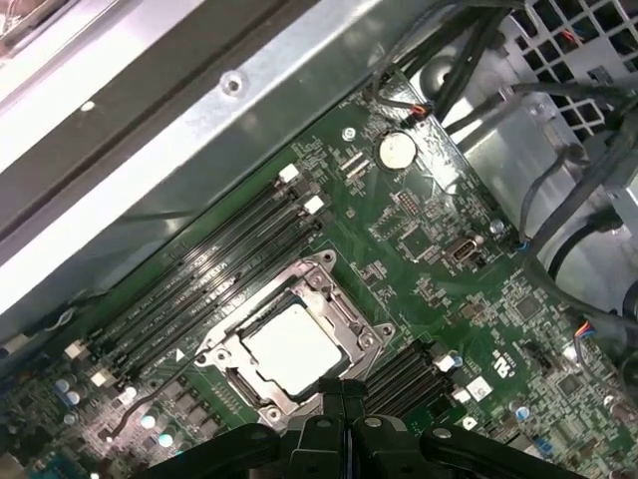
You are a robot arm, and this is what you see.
(1) By how much does the camera's distance to the cpu at (293, 345) exceed its distance to pixel (10, 165)? Report lengths in cm. Tell me briefly.
Solution: Around 15.5cm deeper.
(2) By how much does the camera's distance to pixel (636, 130) exceed its distance to pixel (87, 190)? Report lengths in cm. Tell me briefly.
Solution: Around 8.4cm deeper.
(3) By how much does the camera's distance to pixel (286, 322) exceed its distance to pixel (164, 120)? Report lengths in cm. Tell me briefly.
Solution: Around 15.2cm deeper.
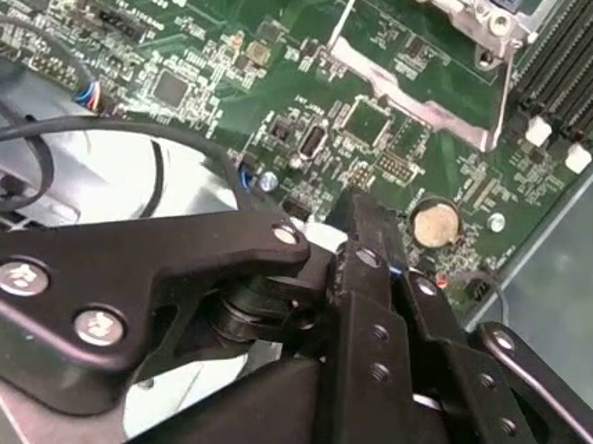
(4) By how much does the camera's distance to the silver coin battery at (432, 222) exceed its distance to pixel (132, 239)? Report lengths in cm. Tell me briefly.
Solution: Around 14.6cm deeper.
(5) By how much does the camera's distance to pixel (572, 217) exceed its distance to pixel (241, 226)? Report lengths in cm. Tell me briefly.
Solution: Around 11.4cm deeper.
